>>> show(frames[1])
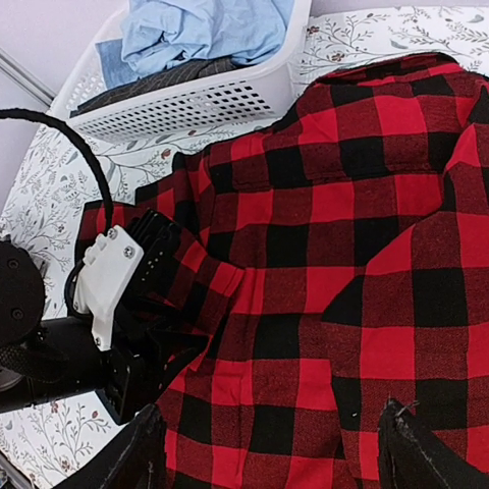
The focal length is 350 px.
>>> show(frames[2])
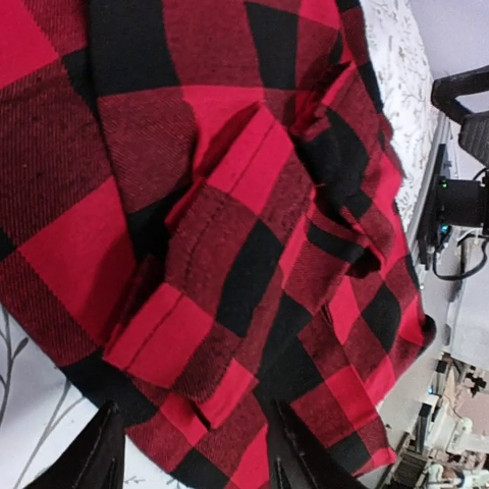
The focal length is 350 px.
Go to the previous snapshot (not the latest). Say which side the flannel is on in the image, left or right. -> Right
